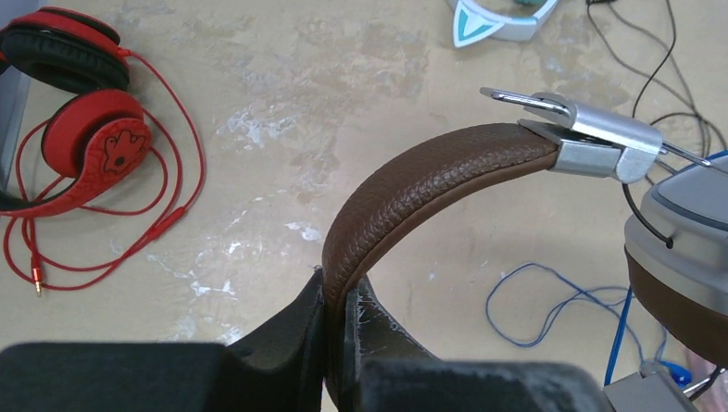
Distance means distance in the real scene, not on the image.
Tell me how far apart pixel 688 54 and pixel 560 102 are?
48.8 centimetres

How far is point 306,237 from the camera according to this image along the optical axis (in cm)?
38.4

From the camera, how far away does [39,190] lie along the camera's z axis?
372 millimetres

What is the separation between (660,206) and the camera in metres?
0.125

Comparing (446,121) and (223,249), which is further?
(446,121)

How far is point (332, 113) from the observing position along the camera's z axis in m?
0.406

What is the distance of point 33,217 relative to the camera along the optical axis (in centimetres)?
34.0

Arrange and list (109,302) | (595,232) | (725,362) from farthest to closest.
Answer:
(595,232)
(109,302)
(725,362)

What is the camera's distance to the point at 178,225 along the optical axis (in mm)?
377

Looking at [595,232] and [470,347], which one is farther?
[595,232]

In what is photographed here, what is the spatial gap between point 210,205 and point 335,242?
0.301 m

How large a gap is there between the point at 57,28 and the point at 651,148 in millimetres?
403

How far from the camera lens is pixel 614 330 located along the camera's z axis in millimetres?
390

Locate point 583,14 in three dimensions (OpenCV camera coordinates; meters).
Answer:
(0.247, -0.215, 0.445)

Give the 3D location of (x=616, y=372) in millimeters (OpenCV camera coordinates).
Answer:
(247, 163, 383)

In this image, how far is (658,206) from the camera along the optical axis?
12.6cm

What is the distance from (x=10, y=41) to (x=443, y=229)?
39.7 cm

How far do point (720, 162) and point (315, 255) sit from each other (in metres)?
0.311

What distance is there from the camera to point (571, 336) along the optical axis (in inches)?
15.19

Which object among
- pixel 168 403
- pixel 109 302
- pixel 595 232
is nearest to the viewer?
pixel 168 403

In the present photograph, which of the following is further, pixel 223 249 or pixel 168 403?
pixel 223 249

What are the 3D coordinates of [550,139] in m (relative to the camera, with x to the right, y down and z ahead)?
(0.048, -0.017, 0.102)

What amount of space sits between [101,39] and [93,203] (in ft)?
0.486
